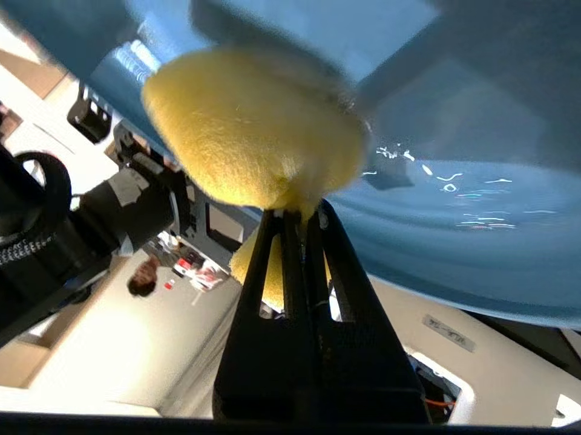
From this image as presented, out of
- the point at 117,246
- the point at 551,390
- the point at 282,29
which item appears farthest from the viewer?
the point at 117,246

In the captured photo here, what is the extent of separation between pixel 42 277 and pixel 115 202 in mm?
97

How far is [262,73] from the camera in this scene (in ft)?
0.39

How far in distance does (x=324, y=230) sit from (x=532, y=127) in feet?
0.23

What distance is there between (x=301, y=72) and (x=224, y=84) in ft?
0.08

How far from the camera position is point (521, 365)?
0.29 m

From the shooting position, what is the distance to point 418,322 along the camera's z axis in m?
0.31

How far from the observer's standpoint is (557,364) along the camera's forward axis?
0.30 metres

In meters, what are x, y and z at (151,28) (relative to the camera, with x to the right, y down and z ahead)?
(-0.059, -0.081, 0.161)

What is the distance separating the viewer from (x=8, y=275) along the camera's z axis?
0.32 metres

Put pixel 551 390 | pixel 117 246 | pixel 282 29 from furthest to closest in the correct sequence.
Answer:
pixel 117 246, pixel 551 390, pixel 282 29

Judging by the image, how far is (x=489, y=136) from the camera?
0.13 meters

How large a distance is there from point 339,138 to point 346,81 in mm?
16

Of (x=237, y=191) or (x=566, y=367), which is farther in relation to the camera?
(x=566, y=367)

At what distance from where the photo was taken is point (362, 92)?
0.362ft

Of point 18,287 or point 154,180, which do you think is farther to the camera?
point 154,180

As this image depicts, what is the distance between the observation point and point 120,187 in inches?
15.41

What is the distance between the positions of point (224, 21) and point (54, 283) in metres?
0.31

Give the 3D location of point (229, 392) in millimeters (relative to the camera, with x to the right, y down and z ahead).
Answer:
(-11, 30, 66)

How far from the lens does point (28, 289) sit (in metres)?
0.33

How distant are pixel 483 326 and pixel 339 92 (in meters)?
0.27

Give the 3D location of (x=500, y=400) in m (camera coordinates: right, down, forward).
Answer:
(0.144, 0.126, 0.277)
